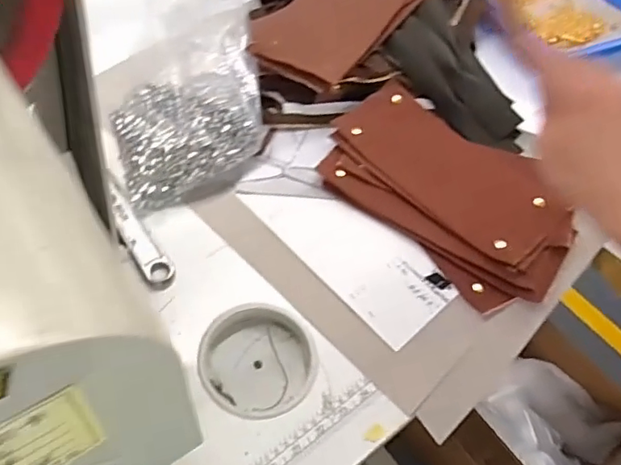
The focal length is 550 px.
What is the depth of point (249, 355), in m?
0.50
